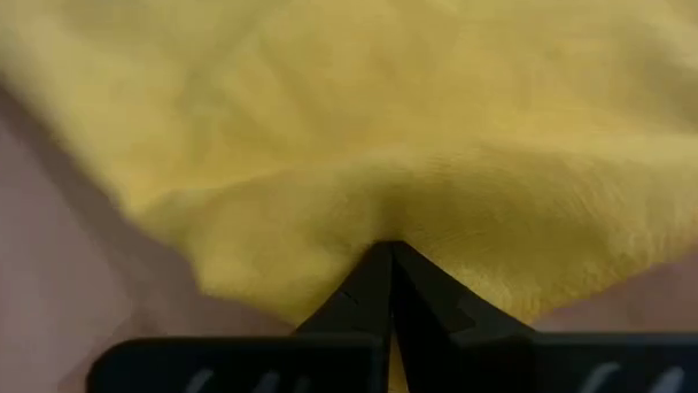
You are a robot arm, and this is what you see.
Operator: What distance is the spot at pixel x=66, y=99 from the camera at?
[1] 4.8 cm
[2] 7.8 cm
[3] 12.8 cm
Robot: [3]
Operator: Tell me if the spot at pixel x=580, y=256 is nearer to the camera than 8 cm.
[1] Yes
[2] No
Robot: [2]
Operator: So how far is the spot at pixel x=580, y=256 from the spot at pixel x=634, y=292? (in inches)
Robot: 0.7 in.
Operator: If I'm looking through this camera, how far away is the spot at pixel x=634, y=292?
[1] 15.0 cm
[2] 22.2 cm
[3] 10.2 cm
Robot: [3]
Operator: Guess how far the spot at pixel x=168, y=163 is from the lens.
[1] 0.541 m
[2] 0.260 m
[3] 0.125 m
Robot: [3]
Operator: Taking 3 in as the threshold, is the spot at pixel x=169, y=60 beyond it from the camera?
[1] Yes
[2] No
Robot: [1]
